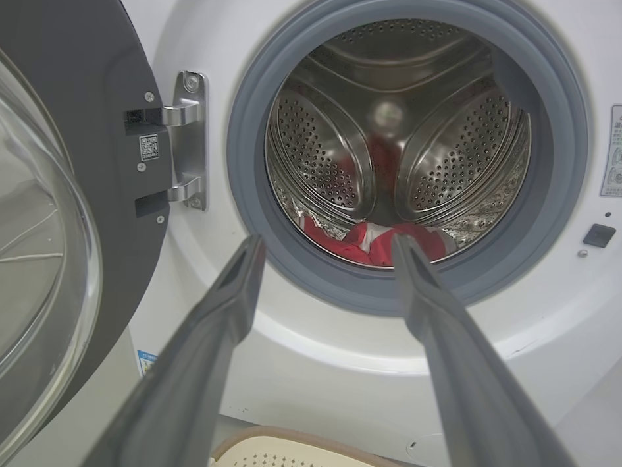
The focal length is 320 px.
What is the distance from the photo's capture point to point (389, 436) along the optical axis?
1.624 ft

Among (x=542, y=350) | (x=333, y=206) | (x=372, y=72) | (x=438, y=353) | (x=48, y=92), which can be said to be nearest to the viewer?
(x=438, y=353)

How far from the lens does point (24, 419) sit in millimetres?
206

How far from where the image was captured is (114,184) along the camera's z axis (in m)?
0.268

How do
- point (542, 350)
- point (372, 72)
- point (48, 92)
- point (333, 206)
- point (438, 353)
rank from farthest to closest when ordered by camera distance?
point (333, 206)
point (372, 72)
point (542, 350)
point (48, 92)
point (438, 353)

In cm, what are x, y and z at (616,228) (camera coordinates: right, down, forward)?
(29.4, -0.4, 28.4)

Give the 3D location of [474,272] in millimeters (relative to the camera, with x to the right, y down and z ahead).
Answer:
(186, 45, 358)

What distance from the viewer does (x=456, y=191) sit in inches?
27.23

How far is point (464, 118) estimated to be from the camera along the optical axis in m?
0.618

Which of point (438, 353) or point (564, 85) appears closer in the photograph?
point (438, 353)

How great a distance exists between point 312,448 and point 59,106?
1.478 feet

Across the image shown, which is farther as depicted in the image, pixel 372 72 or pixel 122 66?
pixel 372 72

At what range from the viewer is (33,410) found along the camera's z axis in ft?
0.678

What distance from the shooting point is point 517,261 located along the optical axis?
12.68 inches

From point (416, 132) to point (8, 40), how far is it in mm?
612

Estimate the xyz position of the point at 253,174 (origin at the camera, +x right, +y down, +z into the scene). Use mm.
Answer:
(-60, -61, 345)

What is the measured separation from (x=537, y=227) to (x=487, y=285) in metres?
0.081

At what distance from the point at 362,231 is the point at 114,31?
38.1 cm

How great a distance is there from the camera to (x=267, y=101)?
30.3cm

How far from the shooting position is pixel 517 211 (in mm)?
340

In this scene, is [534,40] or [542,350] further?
[542,350]

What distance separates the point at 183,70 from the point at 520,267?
0.387 meters

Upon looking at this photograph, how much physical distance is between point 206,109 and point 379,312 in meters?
0.295
